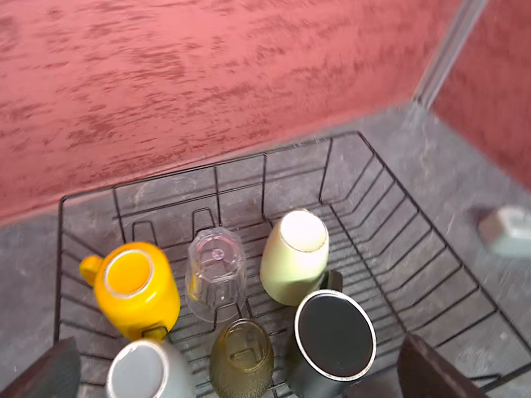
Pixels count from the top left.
> Putting the black mug seen at (332,338) and the yellow mug seen at (131,278) in a lunchbox without changing their sideways order in the image, on which side does the yellow mug seen at (131,278) end up: left or right?
left
> Hauling the black mug seen at (332,338) over to the yellow mug seen at (131,278), which side of the black mug seen at (332,338) is the leading side, left or right?
left
